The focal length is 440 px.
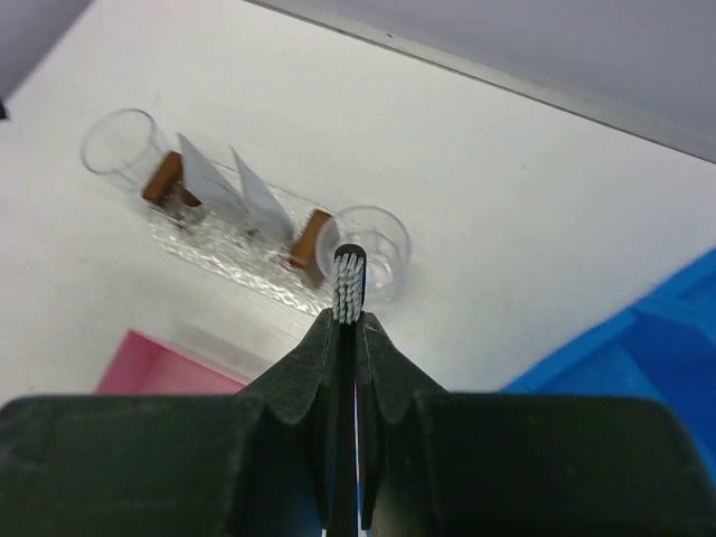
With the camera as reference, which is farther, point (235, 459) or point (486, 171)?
point (486, 171)

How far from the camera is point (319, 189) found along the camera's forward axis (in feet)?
1.696

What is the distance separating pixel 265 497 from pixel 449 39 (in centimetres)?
61.8

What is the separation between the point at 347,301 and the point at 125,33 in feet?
2.248

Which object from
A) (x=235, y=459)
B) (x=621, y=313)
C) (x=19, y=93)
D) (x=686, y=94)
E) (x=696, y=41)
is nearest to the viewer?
(x=235, y=459)

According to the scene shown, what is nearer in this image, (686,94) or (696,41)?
(696,41)

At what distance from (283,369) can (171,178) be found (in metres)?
0.408

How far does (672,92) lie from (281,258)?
46.9 cm

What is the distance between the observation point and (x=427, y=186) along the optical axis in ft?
1.664

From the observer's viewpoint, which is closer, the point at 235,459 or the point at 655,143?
the point at 235,459

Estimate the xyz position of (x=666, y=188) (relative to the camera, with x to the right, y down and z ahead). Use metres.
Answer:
(0.345, -0.087, 0.483)

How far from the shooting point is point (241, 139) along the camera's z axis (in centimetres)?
54.8

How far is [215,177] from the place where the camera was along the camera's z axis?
1.236 ft

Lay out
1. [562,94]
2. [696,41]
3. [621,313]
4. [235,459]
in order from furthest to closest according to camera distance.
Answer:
1. [562,94]
2. [696,41]
3. [621,313]
4. [235,459]

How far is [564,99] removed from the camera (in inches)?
21.01

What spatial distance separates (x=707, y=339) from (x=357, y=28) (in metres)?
0.538

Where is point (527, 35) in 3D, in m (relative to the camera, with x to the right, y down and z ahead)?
(0.198, -0.266, 0.501)

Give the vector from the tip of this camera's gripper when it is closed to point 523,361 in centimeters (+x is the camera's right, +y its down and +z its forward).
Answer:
(17.0, 7.6, 28.8)

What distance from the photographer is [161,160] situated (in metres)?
0.448

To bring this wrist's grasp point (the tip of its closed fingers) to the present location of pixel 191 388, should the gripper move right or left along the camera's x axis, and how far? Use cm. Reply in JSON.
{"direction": "left", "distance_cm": 16.5}

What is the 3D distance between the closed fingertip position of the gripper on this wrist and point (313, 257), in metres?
0.266

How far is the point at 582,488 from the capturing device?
29 mm

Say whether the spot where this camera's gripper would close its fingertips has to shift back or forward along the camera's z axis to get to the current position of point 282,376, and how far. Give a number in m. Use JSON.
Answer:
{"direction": "back", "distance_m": 0.061}

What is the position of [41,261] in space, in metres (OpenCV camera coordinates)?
(-0.372, -0.007, 0.517)

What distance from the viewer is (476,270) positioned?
0.471 metres

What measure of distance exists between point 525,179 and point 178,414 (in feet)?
1.717

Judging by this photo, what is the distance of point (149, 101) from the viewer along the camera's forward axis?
579mm
